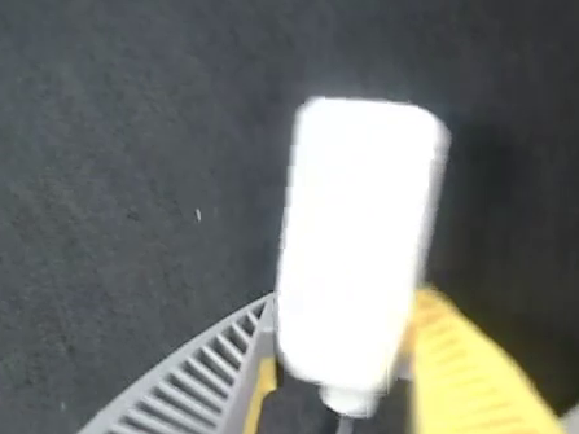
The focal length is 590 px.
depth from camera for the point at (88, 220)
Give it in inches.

5.2 inches

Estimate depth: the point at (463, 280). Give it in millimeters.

121 millimeters

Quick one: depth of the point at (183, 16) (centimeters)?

12.2 centimeters

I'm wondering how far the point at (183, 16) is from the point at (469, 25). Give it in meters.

0.058 meters

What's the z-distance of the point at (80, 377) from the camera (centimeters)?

13.9 centimeters

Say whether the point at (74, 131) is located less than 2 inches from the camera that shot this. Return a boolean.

false

